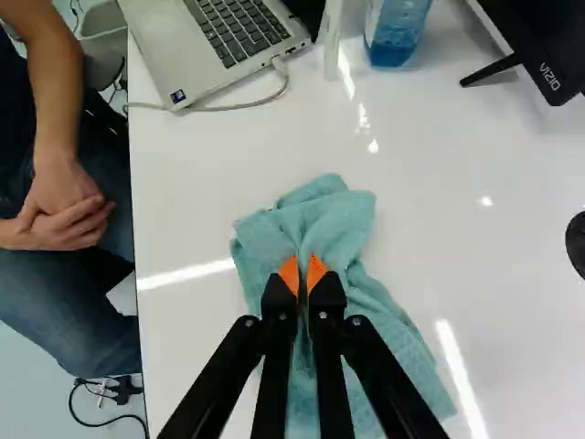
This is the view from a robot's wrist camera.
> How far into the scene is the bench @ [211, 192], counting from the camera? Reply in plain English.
Estimated at 264 millimetres.
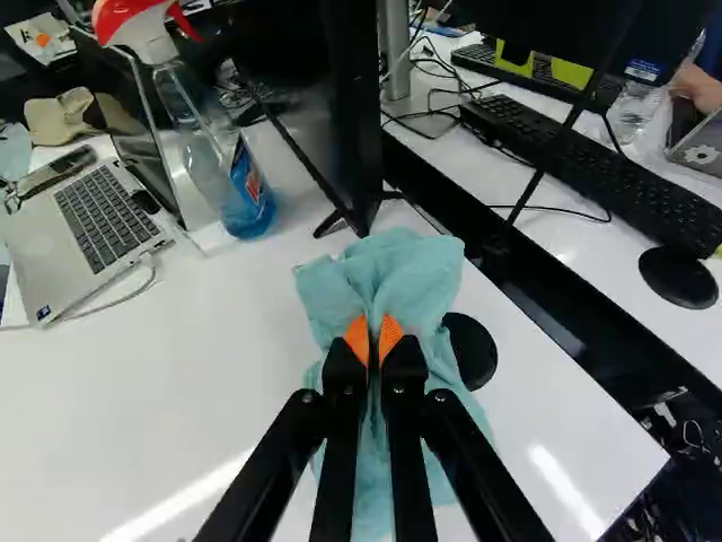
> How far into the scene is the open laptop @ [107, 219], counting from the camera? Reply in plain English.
Estimated at 432 millimetres.
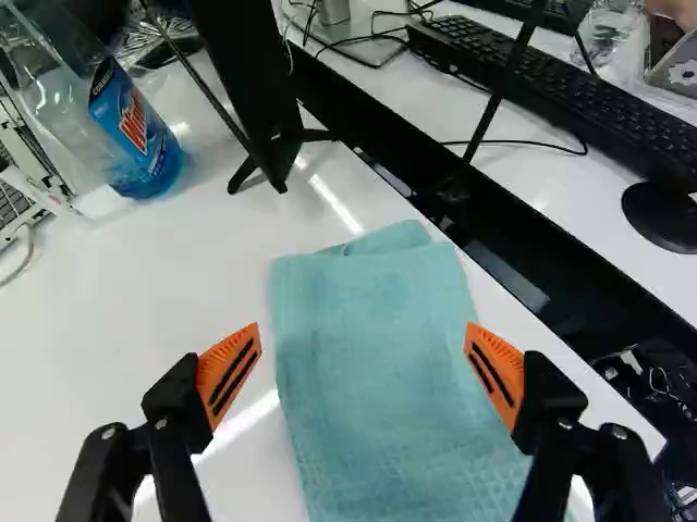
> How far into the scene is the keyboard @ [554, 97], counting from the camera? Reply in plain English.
Estimated at 307 millimetres.
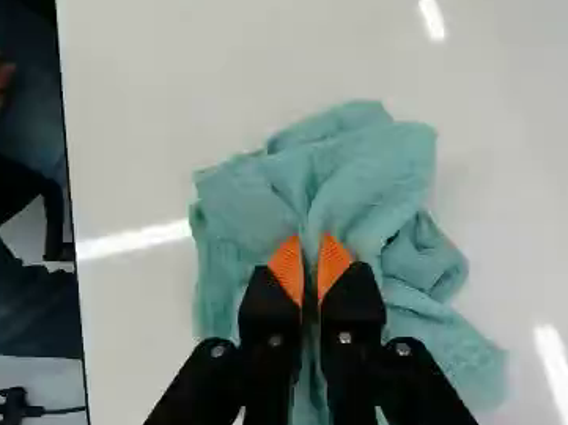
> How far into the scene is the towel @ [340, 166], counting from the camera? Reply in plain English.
Estimated at 188 millimetres.
